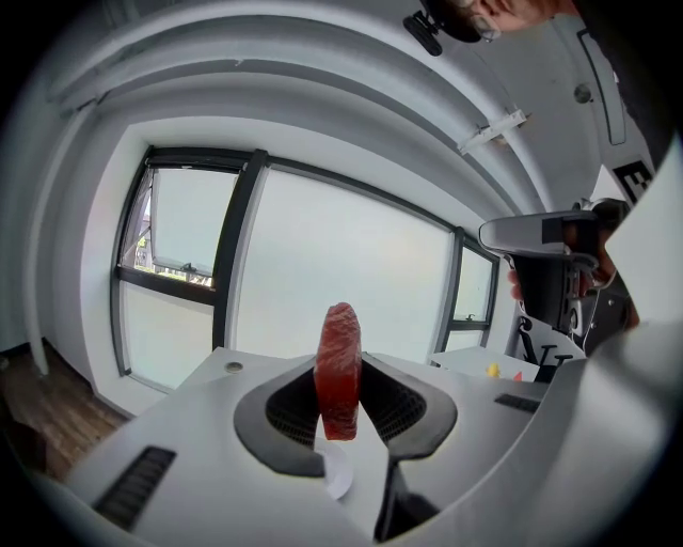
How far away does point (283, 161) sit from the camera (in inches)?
31.36

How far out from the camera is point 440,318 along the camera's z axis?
1.246 meters

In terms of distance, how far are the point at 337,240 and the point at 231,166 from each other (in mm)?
779

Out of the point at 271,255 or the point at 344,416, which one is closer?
the point at 344,416

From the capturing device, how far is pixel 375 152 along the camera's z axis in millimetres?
659

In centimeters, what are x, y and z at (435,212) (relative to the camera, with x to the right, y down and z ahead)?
(70.6, -48.2, 106.6)

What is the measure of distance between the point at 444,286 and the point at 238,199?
1604 mm

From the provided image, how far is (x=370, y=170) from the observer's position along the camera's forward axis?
80.1 centimetres

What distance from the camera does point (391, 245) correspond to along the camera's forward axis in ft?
3.559

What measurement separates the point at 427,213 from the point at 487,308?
4.443 feet

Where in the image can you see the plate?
[333, 478]

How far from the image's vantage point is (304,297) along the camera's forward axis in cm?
93.4

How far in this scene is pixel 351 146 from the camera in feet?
2.110

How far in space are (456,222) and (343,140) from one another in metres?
1.078

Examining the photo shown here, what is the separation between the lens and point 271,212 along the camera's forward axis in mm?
852

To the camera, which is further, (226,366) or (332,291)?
(332,291)

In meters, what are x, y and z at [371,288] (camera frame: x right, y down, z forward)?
(0.198, 0.087, 1.056)

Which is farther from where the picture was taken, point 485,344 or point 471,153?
point 485,344
